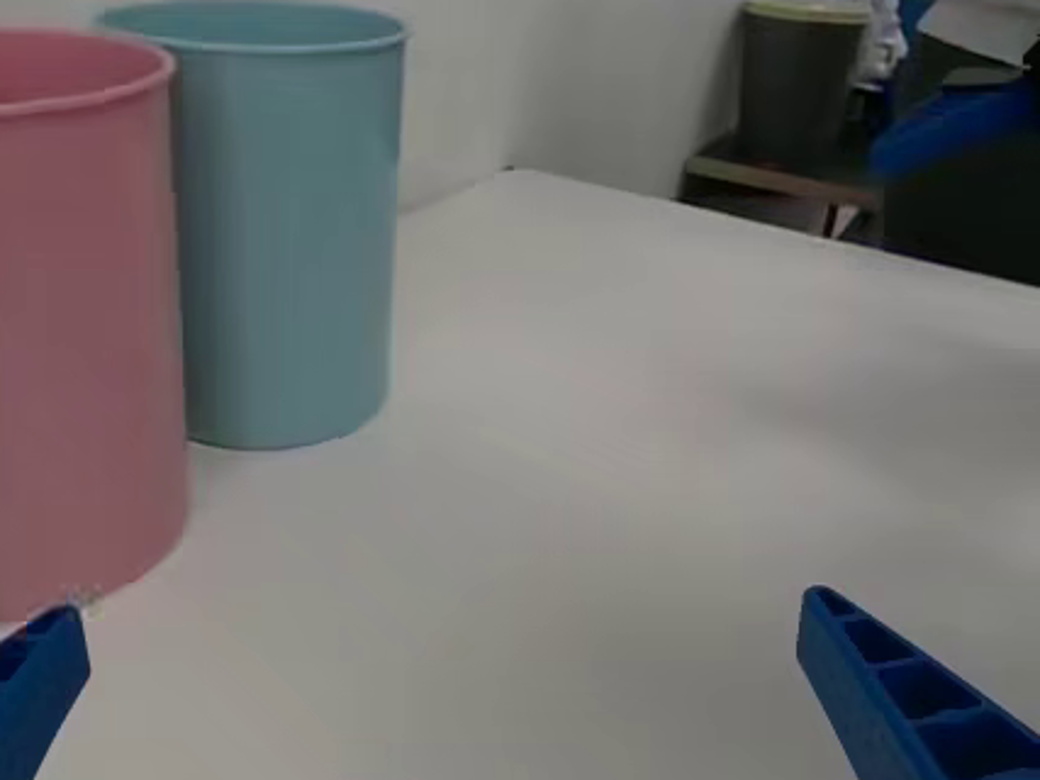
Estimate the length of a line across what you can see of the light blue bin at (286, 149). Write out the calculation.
Actual size ≈ 26.6 cm
Edges: (253, 1), (253, 447)
Size in pixels = 447 - 1 = 446 px
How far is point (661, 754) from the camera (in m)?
0.36
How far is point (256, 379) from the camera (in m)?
0.52
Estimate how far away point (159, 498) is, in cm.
43.9
